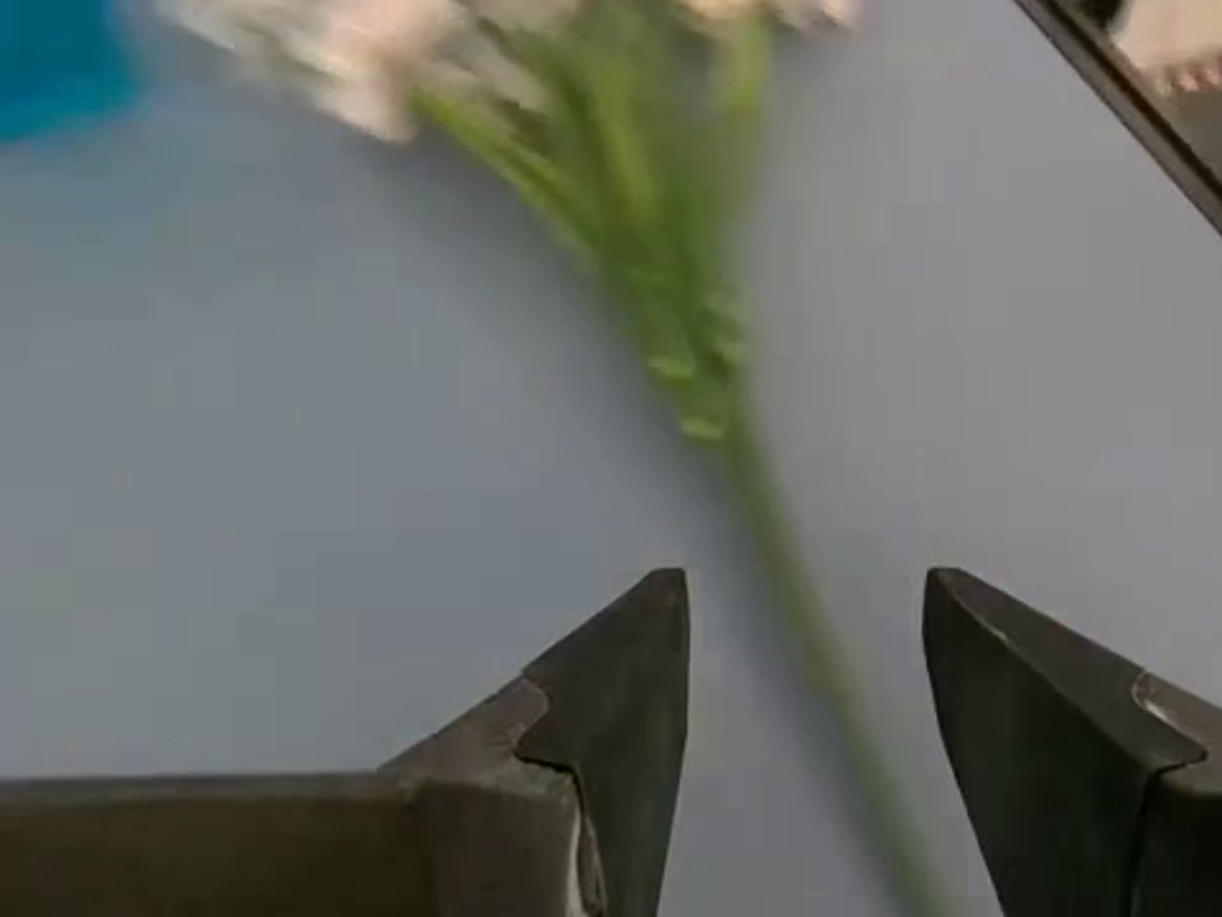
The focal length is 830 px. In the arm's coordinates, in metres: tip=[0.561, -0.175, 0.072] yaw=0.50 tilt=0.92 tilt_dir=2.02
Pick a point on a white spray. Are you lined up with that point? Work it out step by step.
White spray: at (596, 154)
Where the gripper would land if lowered straight down: (762, 733)
Error right in the picture ~ -0.041 m
Error up in the picture ~ 0.133 m
Picture right, in the arm's axes = (cos(yaw), sin(yaw)) = (cos(0.50), sin(0.50)) = (0.878, 0.479)
Picture up, in the arm's axes = (-sin(yaw), cos(yaw)) = (-0.479, 0.878)
Move = error right * picture right + error up * picture up = -0.041 * (0.878, 0.479) + 0.133 * (-0.479, 0.878) = (-0.100, 0.097) m
New position = tip + move = (0.561, -0.175) + (-0.100, 0.097) = (0.461, -0.078) m
Length of the move = sqrt((-0.100)**2 + 0.097**2) = 0.139 m
Lined up (within 0.02 m)? 0.139 >= 0.02, so no
